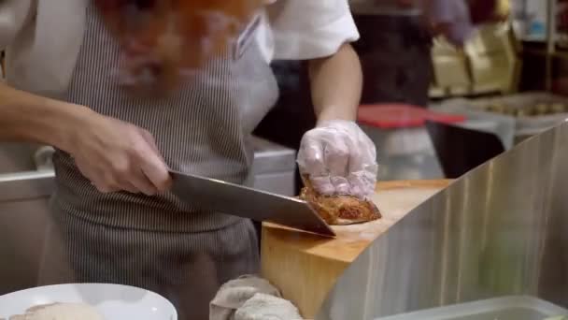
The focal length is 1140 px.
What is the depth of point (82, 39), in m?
1.375
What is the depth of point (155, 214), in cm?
159.9
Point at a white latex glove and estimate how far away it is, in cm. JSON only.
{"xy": [339, 159], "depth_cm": 154.8}
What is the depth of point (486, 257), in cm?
127.3
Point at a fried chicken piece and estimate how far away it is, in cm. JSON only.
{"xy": [340, 208], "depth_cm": 151.6}
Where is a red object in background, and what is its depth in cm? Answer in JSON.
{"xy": [402, 116], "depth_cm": 177.4}
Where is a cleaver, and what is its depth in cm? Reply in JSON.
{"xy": [248, 202], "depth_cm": 139.5}
